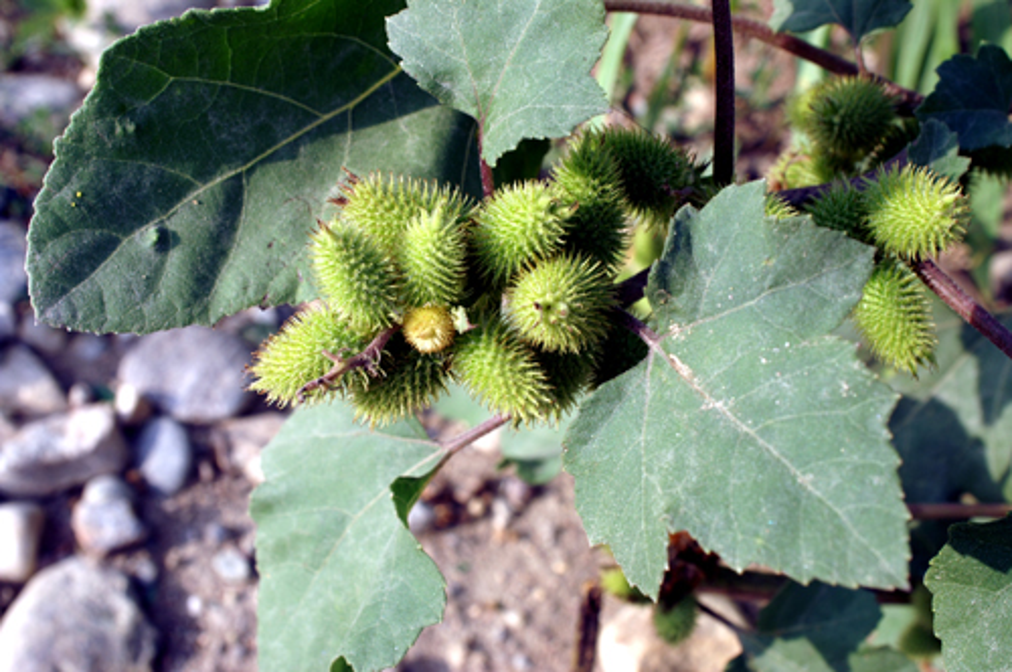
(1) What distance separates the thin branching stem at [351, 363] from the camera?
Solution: About 18.5 centimetres
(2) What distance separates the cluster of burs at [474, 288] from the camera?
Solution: About 21.1 centimetres
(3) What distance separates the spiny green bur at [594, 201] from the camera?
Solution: About 20.5 centimetres
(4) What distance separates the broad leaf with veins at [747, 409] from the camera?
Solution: About 17.6 centimetres
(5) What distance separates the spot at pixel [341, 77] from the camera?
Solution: About 23.4 centimetres
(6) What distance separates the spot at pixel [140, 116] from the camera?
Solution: About 21.4 centimetres
